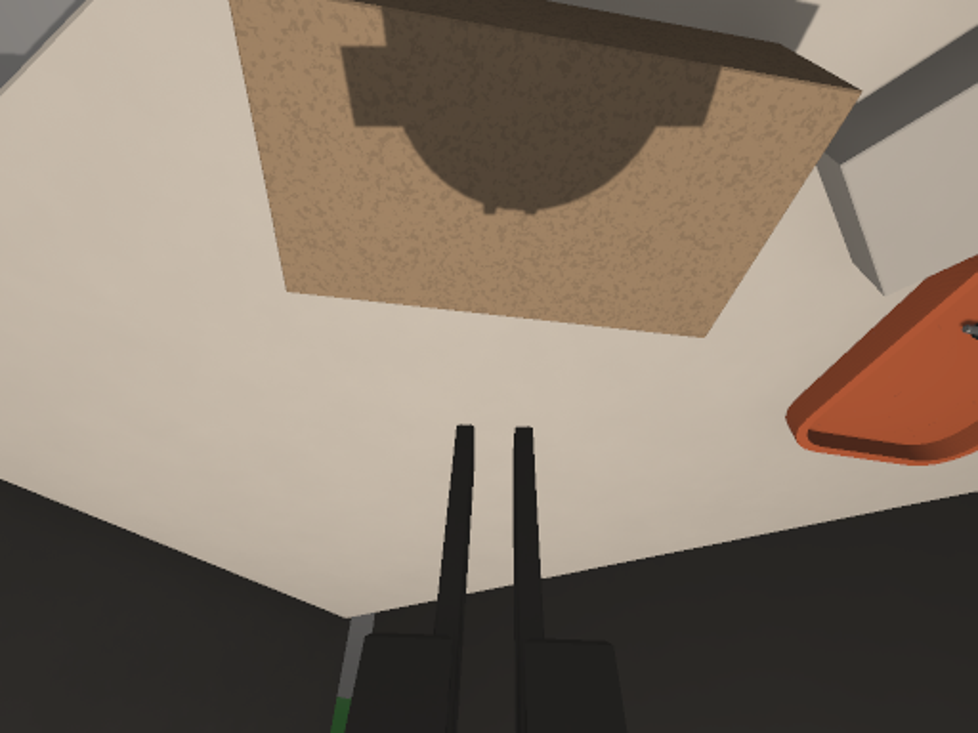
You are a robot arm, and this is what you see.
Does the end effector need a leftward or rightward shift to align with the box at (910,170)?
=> Right.
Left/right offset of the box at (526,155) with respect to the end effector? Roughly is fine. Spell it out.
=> Nine millimetres right.
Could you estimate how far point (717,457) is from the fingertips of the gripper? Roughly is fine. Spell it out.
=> Three hundred seventy-one millimetres.
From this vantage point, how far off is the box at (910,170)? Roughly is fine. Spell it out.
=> Two hundred five millimetres.
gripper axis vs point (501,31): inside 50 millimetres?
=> No.
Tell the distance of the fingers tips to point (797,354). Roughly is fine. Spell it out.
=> Three hundred two millimetres.
